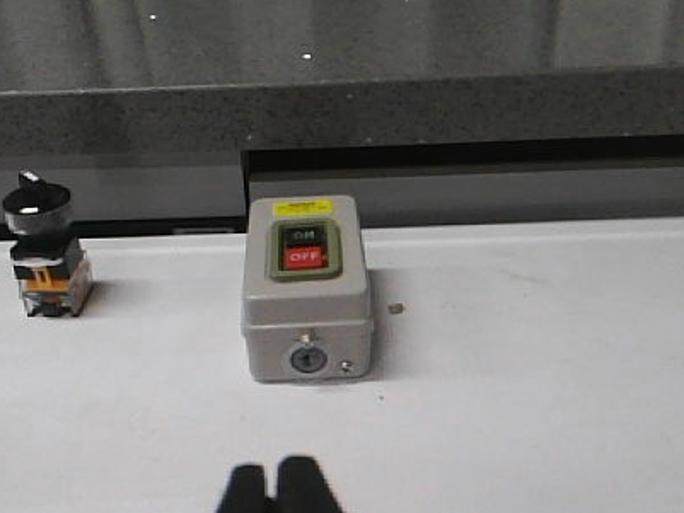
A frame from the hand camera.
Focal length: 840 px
Estimate the camera's range to the grey control box near <306, 319>. 37.1 centimetres
How much jaw opening does the grey control box near <306, 319> require? 5.6 centimetres
